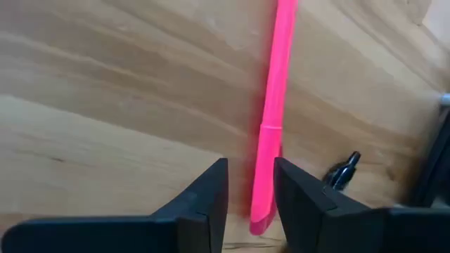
**Distance the end effector must still advance to draw level with the pink pen, in cm?**
2.6 centimeters

**Hey, is the hand aimed at the pink pen to within about 1 centimeter?**
No

**which way to nudge the arm for the small black clip, left or right**
Right

**How far forward must the end effector still travel before its fingertips draw level with the small black clip, in cm?**
4.7 centimeters

